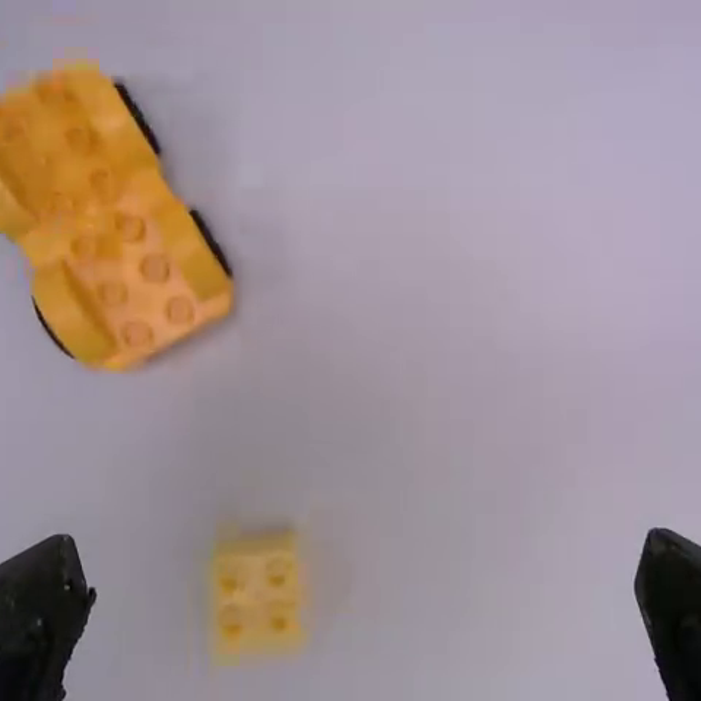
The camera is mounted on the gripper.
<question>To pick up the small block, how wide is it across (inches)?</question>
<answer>1.2 inches</answer>
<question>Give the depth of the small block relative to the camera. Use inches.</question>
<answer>7.7 inches</answer>
